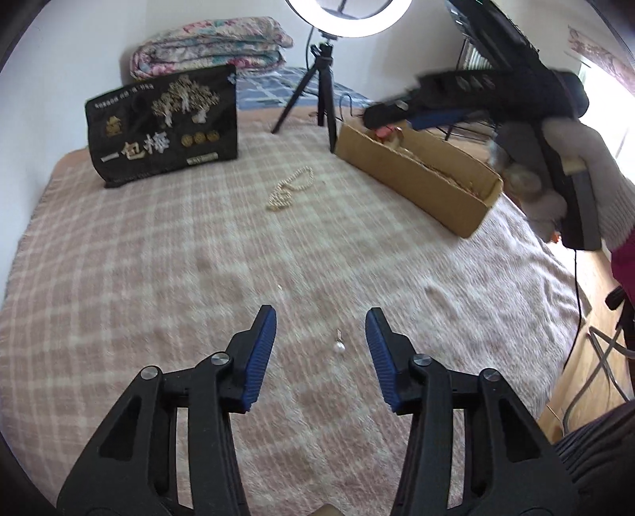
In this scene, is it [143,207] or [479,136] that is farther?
[479,136]

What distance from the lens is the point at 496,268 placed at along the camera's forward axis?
27.3cm

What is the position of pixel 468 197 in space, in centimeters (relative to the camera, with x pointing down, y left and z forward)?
(-6.6, -18.6, 25.7)

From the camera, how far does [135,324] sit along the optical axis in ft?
0.534

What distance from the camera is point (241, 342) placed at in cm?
8.5

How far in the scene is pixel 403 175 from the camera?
0.316m

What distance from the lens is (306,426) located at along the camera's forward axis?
0.143 meters

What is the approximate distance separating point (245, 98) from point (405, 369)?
0.823 meters

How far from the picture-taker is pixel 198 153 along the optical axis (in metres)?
0.310

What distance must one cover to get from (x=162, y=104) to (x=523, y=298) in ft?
1.871

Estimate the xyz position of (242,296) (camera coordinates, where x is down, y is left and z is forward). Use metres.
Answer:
(0.040, 0.066, 0.203)

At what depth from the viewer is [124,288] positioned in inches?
7.11

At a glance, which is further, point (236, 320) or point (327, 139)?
point (327, 139)

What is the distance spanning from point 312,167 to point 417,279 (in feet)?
0.735

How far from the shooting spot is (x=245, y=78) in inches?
34.75

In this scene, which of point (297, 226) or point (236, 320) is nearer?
point (236, 320)

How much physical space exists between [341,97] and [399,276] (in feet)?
2.588
